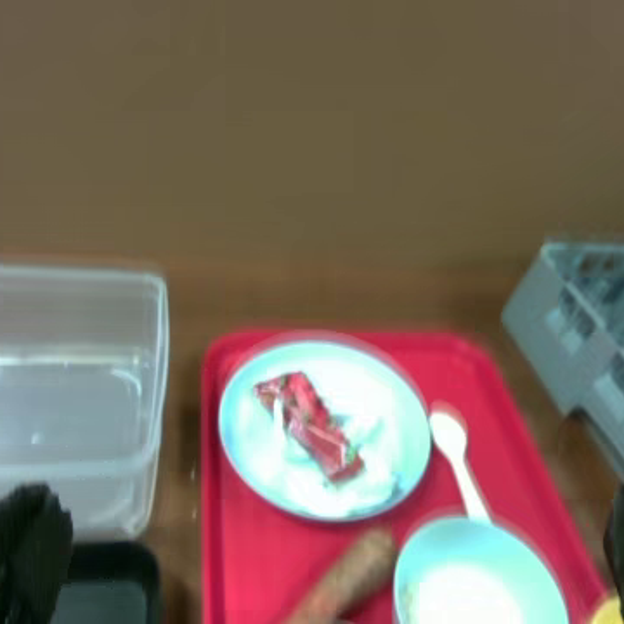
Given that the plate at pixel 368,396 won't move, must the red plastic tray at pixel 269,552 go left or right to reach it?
right
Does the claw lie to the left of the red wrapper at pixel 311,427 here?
nope
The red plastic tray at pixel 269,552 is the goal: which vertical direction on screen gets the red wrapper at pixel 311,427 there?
down
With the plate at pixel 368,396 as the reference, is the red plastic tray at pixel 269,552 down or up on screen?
down
